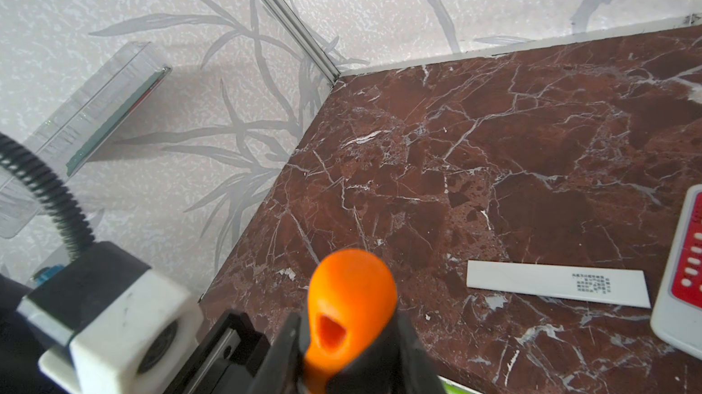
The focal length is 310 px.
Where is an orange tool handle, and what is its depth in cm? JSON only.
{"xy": [352, 333], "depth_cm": 6.9}
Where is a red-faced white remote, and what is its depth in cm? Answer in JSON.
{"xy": [693, 312], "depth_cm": 23.1}
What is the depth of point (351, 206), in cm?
54.2
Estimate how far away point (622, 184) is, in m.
0.316
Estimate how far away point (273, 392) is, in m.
0.064
